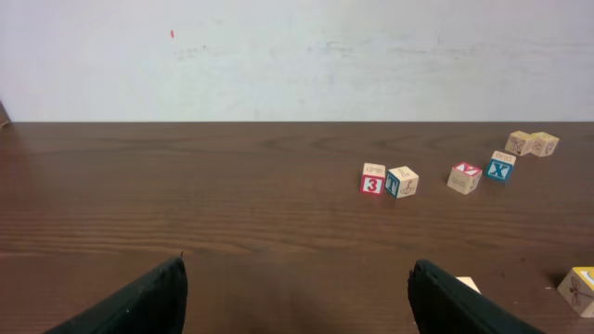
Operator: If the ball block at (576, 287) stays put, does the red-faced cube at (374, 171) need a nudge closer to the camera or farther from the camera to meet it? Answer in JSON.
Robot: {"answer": "closer"}
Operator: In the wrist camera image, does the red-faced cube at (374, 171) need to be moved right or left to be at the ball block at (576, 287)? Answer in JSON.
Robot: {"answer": "right"}
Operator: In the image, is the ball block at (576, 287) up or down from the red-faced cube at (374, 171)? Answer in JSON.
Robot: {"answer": "down"}
